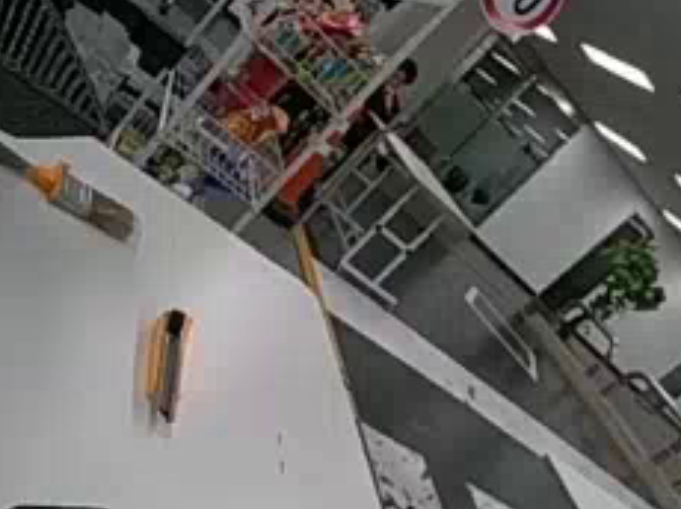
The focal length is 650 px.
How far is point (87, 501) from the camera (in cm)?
40.8
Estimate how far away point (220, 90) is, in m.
1.666
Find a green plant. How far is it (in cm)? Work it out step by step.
Pixel: (632, 294)
Opposite edges: (617, 245), (630, 309)
Size in pixels = sqrt((630 - 617)^2 + (309 - 245)^2) = 65 px
Actual size: about 71.8 cm
Depth = focal length * actual size / size in pixels = 650 * 71.8 / 65 = 718.0 cm
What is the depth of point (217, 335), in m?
0.681
